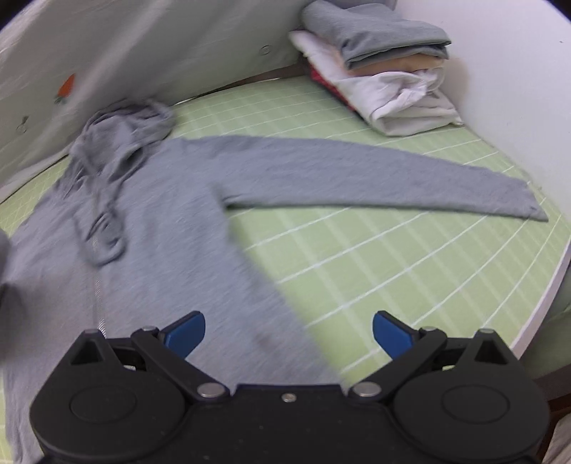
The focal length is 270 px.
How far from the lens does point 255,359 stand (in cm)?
17.8

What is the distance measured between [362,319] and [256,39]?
0.56m

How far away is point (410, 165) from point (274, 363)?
0.32 meters

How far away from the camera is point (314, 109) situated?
44.5cm

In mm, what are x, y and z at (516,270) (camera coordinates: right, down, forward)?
(277, 30, 234)

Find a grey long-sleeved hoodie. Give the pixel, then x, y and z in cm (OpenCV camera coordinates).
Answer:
(171, 199), at (-14.2, -5.5, 28.7)

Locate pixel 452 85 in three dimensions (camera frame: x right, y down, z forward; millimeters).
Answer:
(352, -349, 417)

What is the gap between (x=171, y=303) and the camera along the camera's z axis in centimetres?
21.0

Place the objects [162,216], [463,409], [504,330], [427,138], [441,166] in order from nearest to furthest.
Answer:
[463,409] < [504,330] < [162,216] < [441,166] < [427,138]

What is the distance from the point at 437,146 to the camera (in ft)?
1.25

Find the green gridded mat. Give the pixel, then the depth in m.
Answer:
(392, 257), 0.248 m

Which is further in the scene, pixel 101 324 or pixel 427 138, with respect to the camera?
pixel 427 138

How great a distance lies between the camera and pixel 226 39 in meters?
0.40

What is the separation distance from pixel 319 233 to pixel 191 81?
46.1 centimetres

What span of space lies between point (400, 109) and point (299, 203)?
25.0cm

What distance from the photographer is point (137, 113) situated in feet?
1.43

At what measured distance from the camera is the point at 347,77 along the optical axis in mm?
382

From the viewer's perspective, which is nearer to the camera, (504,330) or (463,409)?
(463,409)

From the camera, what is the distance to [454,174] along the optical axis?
330mm
